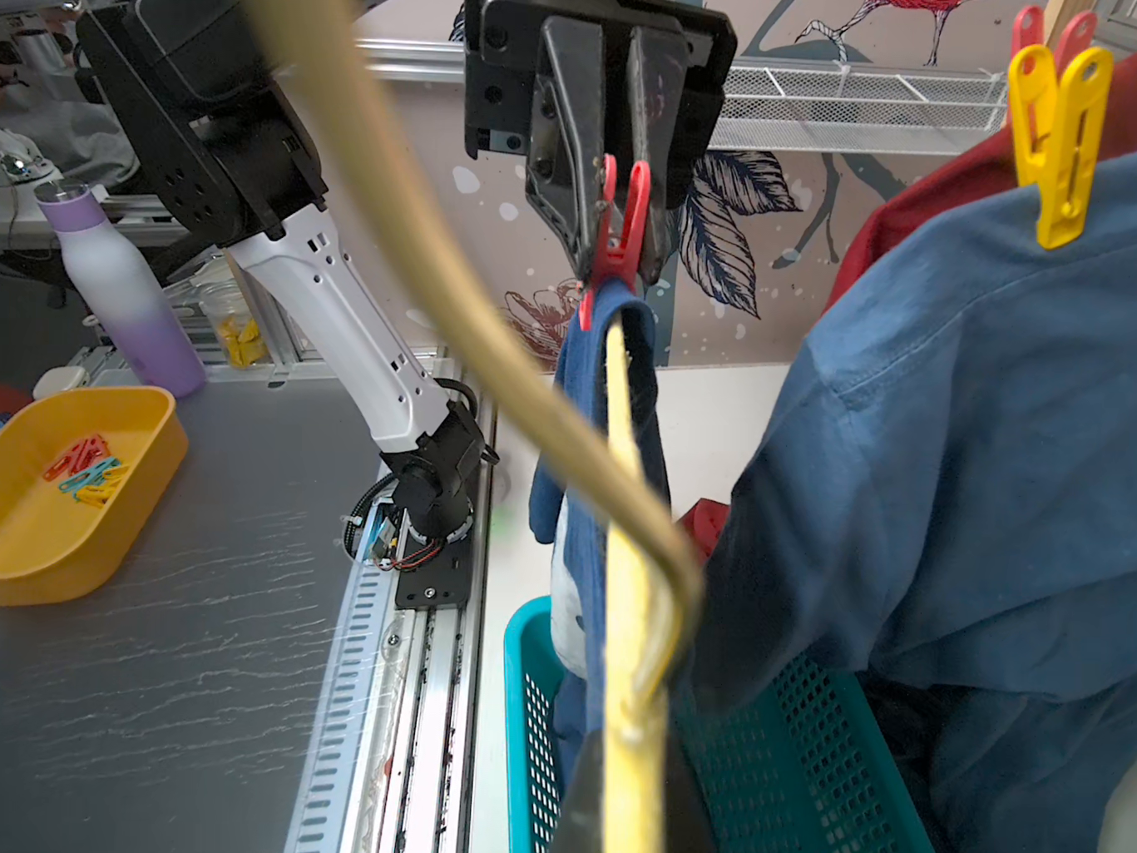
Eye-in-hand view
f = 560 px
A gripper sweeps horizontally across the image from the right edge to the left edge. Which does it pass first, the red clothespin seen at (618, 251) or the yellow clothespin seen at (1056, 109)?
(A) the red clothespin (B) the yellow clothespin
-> B
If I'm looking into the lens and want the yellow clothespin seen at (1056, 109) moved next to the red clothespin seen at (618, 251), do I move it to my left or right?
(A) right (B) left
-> A
